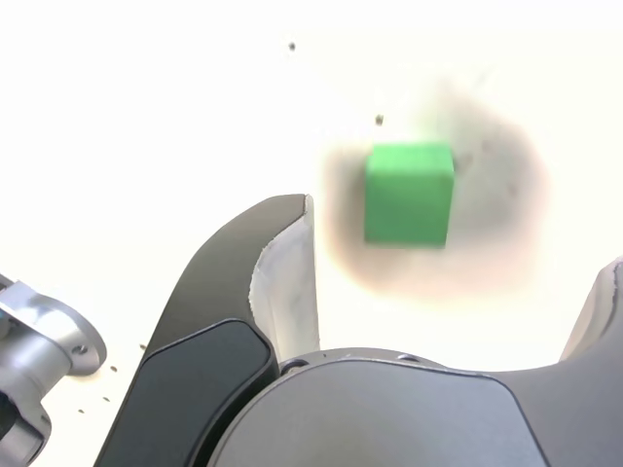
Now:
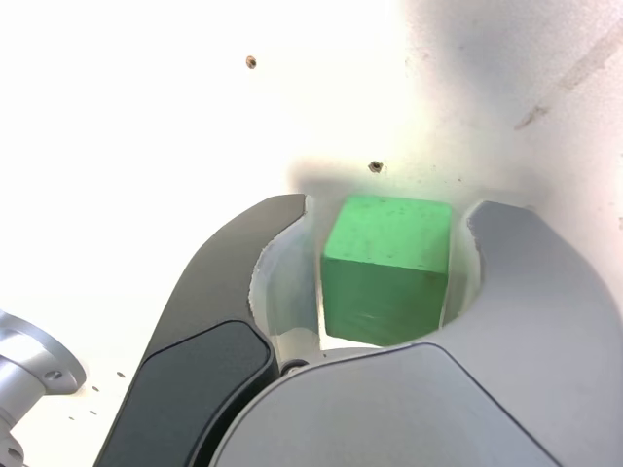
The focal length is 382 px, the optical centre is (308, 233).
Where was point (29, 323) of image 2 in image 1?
[61, 302]
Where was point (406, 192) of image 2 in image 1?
[401, 138]
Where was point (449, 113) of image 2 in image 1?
[429, 77]
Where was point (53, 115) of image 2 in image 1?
[126, 95]
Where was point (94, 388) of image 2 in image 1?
[113, 368]
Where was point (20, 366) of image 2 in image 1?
[51, 341]
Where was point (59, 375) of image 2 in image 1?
[85, 349]
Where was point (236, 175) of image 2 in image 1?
[273, 135]
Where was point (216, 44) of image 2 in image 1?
[267, 34]
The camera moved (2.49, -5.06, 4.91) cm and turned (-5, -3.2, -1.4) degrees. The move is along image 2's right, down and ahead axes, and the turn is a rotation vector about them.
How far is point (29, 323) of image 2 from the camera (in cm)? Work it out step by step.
In image 1: (61, 302)
Lens distortion: small
With the camera's turn undone = (61, 302) rotated by (5, 3.2, 1.4) degrees = (92, 261)
Shift in x = 92 − 29 = 63 px
Pixels from centre = 92 − 308 = -216 px
Depth = (focal length × move right − pixels from centre × move ahead) / shift = (382 × 2.49 − (-216) × 4.91) / 63 = (951.18 − (-1060.56)) / 63 = 2011.74 / 63 = 31.9 cm
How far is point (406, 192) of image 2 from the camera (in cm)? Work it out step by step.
In image 1: (401, 138)
Lens distortion: small
With the camera's turn undone = (401, 138) rotated by (5, 3.2, 1.4) degrees = (430, 103)
Shift in y = 103 − 192 = -89 px
Pixels from centre = 103 − 233 = -130 px
Depth = (focal length × move down − pixels from centre × move ahead) / shift = (382 × (-5.06) − (-130) × 4.91) / (-89) = (-1932.92 − (-638.3)) / (-89) = -1294.62 / (-89) = 14.5 cm
